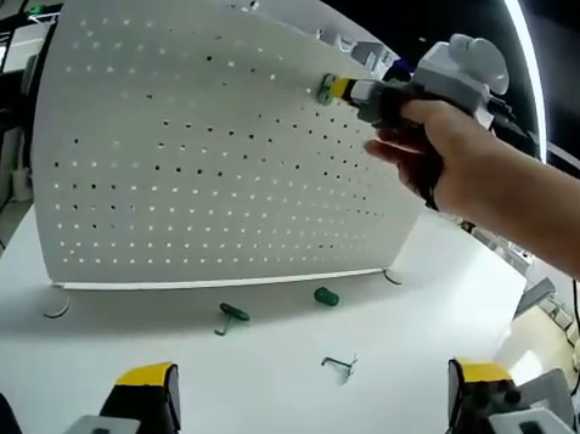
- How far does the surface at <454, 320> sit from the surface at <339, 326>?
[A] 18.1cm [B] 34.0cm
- [B]
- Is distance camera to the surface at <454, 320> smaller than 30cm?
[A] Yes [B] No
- [B]
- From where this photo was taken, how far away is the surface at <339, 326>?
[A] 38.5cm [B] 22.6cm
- [A]
